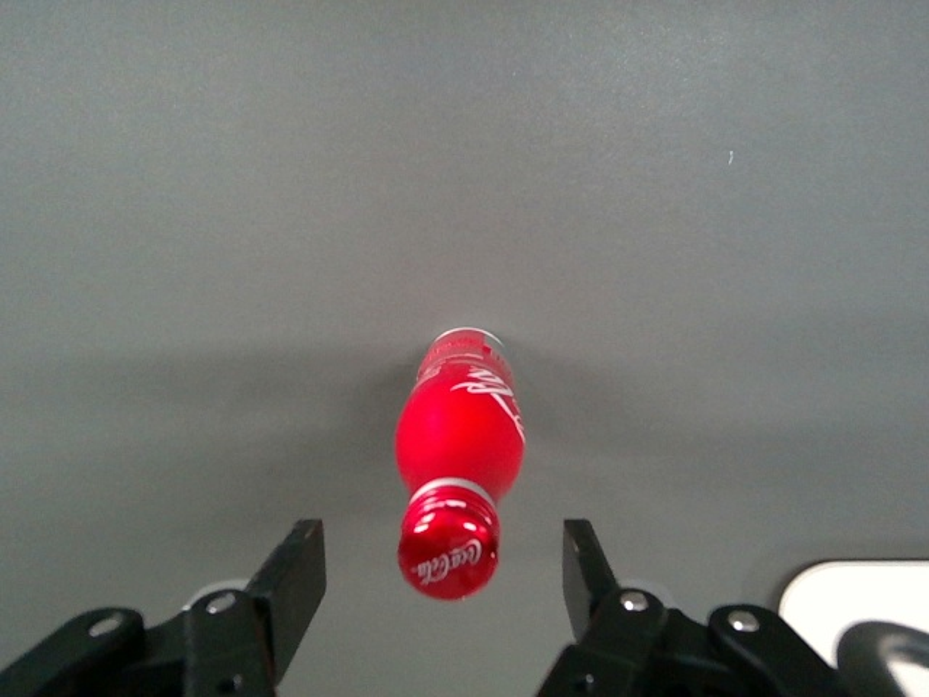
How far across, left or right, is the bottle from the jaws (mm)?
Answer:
Right 6 mm.
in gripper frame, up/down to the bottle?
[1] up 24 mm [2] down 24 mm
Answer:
1
